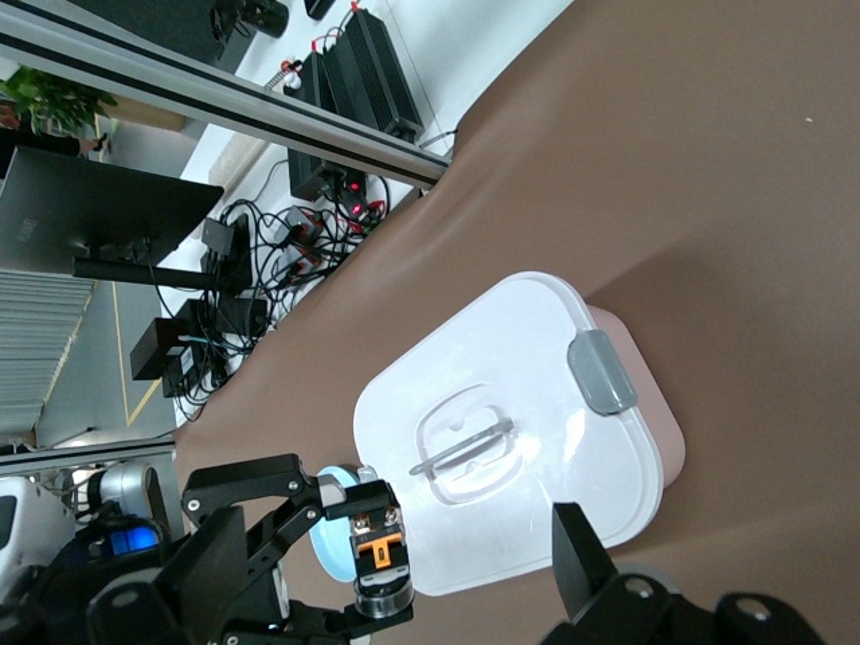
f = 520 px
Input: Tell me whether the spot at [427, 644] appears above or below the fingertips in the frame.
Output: below
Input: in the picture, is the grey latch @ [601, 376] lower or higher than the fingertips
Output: higher
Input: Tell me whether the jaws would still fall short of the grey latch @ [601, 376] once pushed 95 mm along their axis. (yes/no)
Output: yes
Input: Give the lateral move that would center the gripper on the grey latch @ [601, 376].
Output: right: 14.0 cm
